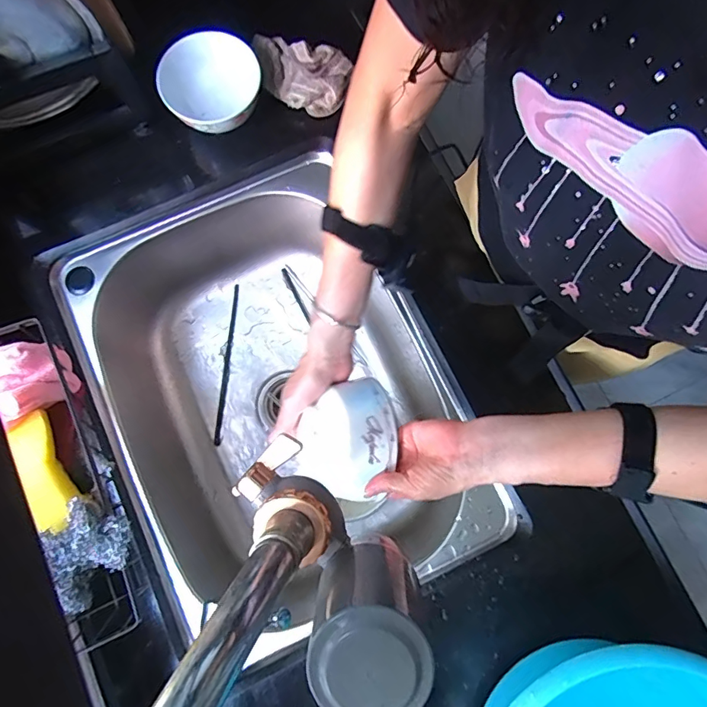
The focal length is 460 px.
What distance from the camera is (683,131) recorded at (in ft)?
0.65

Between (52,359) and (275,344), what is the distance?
1.380 feet

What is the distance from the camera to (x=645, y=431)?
0.34 m

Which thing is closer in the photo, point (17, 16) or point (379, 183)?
point (379, 183)

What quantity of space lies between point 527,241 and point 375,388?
0.679 ft

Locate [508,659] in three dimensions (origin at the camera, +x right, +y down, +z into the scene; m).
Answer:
(0.167, 0.331, 0.499)

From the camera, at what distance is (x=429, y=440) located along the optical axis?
420 mm

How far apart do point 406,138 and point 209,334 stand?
1.678 ft

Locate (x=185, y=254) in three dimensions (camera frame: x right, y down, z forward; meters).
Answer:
(-0.268, -0.157, 0.735)

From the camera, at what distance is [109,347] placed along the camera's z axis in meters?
0.72

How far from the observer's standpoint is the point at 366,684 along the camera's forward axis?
0.725ft

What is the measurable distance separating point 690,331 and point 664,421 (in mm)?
102

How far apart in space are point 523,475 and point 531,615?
9.62 inches

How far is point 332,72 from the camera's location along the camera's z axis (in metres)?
0.61

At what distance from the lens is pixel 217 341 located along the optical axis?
78.0cm

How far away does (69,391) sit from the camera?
39.1 cm

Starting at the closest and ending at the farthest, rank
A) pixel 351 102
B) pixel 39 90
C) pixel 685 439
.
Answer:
pixel 685 439, pixel 351 102, pixel 39 90

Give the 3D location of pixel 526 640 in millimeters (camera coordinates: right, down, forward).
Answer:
(189, 314, 505)

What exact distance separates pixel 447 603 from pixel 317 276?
0.52 meters

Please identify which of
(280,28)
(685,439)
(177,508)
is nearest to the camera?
(685,439)

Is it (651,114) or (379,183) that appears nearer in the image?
(651,114)

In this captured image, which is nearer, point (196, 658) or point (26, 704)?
point (196, 658)

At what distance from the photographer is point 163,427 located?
728mm
